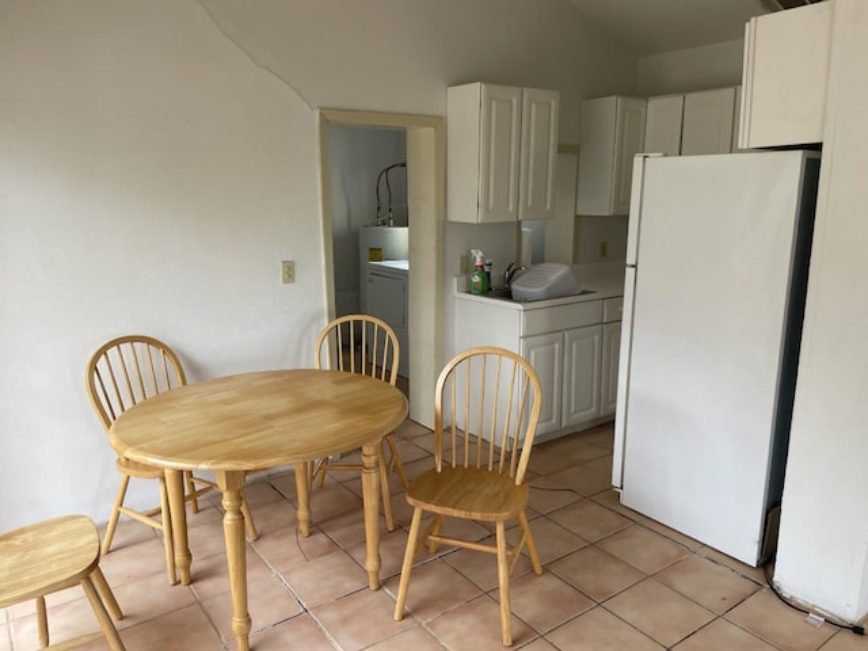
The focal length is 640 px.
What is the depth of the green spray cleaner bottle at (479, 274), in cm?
380.9
